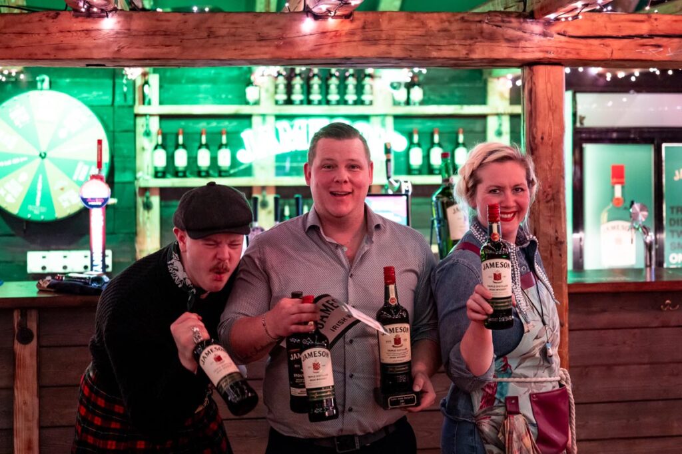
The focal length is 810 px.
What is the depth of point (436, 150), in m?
5.05
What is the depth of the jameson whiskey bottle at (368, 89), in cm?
508.4
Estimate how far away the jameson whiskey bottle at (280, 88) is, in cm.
501.9
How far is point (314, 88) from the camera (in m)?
5.01
